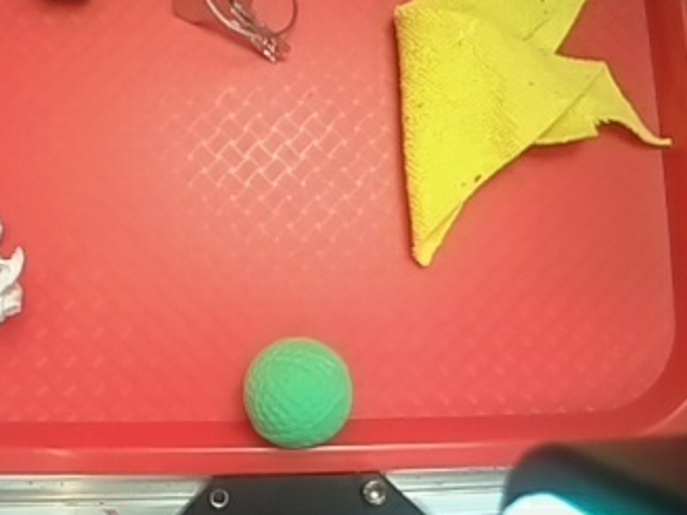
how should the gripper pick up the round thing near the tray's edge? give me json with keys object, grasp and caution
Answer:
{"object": "green ball", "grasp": "close the fingers evenly on opposite sides, around its middle", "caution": "it could roll, so line up before closing and watch the tray rim"}
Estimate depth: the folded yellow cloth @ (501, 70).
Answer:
Roughly 336 millimeters
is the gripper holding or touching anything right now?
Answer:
it doesn't look like it's holding or touching anything.
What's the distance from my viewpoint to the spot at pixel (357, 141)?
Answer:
Roughly 331 millimeters
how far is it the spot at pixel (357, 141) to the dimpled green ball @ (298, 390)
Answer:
Roughly 122 millimeters
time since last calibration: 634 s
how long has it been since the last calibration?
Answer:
634 seconds
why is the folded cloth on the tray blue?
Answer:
it isn't blue, the folded cloth is yellow.
